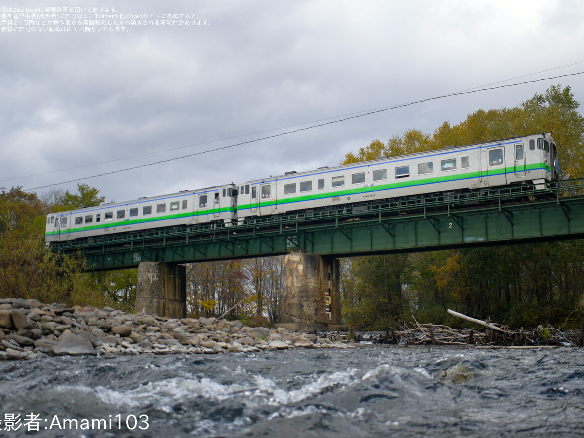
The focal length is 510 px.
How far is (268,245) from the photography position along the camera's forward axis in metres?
33.2

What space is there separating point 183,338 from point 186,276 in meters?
35.5

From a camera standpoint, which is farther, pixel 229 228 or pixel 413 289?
pixel 413 289

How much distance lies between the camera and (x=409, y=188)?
27.4m

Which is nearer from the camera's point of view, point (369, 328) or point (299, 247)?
point (299, 247)

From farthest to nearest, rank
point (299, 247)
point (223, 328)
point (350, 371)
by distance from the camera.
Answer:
point (299, 247)
point (223, 328)
point (350, 371)

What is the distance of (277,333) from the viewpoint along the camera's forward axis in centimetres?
2484

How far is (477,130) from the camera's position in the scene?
1593 inches

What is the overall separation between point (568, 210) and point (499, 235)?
135 inches

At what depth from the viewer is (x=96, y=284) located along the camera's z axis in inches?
1728

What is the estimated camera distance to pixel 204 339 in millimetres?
19422

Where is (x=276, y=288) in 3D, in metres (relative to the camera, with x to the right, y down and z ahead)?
(-1.69, 7.65, 55.91)

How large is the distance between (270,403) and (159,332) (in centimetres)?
1328

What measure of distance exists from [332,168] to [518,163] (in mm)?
10149

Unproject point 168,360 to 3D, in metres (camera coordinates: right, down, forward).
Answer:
(-2.79, 3.19, 11.49)

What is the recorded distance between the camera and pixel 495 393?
6867 mm

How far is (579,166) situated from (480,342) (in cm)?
2086

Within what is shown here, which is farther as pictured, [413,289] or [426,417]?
[413,289]

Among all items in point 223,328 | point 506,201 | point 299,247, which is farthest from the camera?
point 299,247

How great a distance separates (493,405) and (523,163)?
2103cm

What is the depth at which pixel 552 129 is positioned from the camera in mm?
35095

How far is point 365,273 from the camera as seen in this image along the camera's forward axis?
145ft

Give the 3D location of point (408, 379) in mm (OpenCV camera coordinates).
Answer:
(1787, 2472, 7760)
